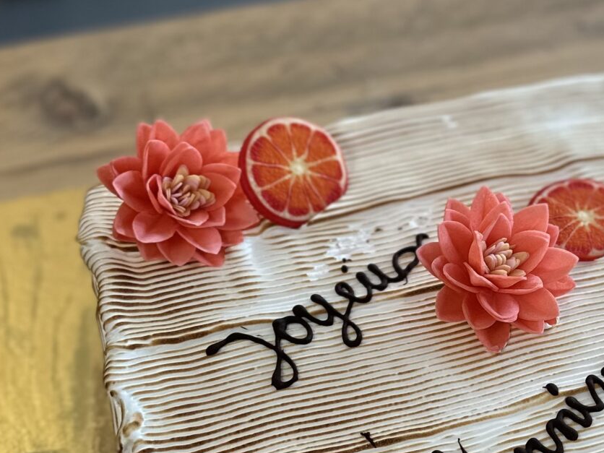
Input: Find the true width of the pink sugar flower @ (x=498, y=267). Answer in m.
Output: Maybe 0.060 m.
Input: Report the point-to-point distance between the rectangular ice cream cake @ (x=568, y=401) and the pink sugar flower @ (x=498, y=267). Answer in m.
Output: That's roughly 0.058 m.
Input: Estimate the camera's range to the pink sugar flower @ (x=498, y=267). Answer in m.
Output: Its depth is about 0.733 m.
